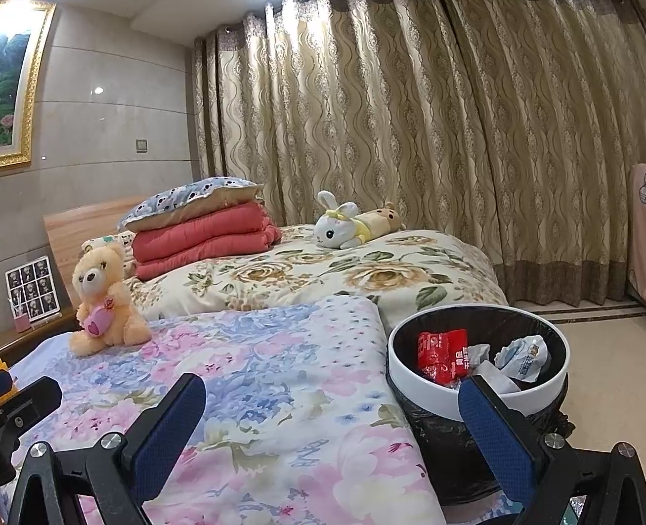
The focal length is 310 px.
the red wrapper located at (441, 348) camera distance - 30 cm
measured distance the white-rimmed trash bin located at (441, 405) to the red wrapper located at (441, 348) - 10 cm
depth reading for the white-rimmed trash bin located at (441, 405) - 21 cm
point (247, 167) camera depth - 189 cm
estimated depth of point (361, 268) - 68 cm
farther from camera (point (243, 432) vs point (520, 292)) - Point (520, 292)
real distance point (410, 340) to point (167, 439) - 31 cm
